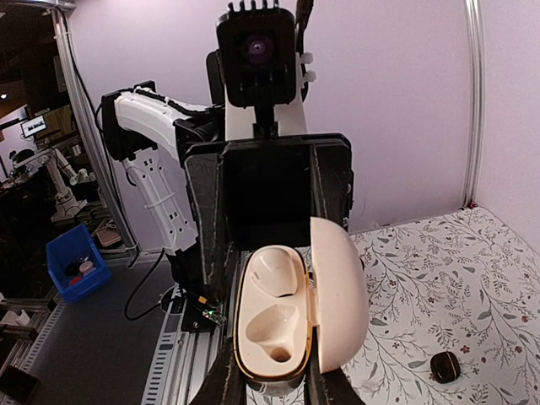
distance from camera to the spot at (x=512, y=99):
491 millimetres.
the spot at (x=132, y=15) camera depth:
514 millimetres.
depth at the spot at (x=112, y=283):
676 millimetres.
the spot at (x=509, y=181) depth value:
567 millimetres.
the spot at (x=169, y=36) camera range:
547 millimetres.
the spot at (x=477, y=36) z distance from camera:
530 millimetres.
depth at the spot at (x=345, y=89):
620 millimetres.
